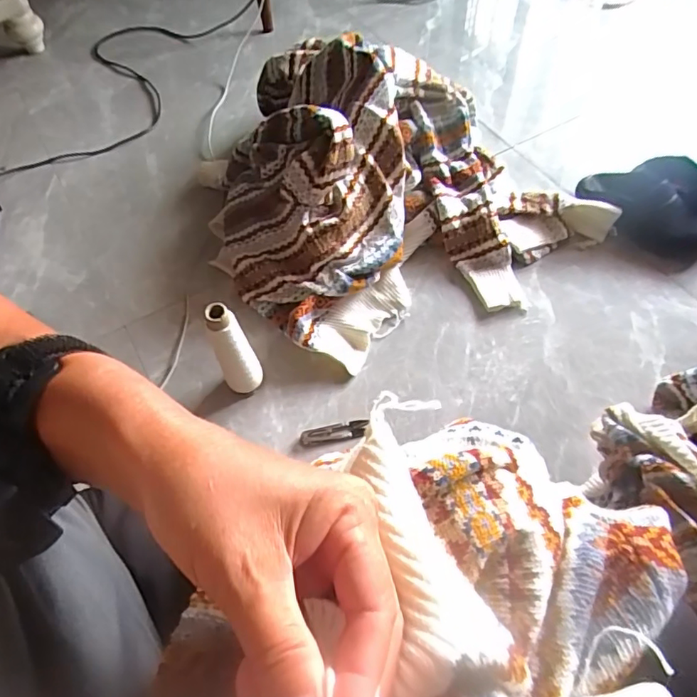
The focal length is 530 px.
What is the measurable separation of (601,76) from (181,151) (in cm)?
119.5

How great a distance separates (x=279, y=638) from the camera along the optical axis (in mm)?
169

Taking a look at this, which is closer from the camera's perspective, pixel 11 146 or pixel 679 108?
pixel 11 146

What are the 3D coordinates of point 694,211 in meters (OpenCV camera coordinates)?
(0.546, -0.216, 0.839)

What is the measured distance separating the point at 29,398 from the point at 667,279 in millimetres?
885

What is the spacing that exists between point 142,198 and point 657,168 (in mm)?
915

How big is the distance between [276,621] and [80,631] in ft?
0.410

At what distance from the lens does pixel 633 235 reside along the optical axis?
0.863 meters

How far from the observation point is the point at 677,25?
1.409m

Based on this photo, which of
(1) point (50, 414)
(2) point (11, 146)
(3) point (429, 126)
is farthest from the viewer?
(2) point (11, 146)

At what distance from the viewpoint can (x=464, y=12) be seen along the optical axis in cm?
159.5

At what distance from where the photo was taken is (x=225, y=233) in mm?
900

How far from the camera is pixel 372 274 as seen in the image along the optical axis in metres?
0.830

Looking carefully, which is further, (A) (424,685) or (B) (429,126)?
(B) (429,126)

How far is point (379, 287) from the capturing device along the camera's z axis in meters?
0.842

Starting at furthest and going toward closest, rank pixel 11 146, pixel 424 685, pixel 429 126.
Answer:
pixel 11 146
pixel 429 126
pixel 424 685

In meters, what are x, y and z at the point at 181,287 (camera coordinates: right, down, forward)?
(-0.277, -0.101, 0.880)

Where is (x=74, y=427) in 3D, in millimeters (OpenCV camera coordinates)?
(-113, 33, 218)

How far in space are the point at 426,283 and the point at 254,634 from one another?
2.454ft

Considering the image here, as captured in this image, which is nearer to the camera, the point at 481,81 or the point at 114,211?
the point at 114,211

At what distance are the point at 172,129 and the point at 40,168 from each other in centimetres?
26.3

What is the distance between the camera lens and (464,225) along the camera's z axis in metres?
0.876

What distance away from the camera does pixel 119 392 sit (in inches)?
8.47
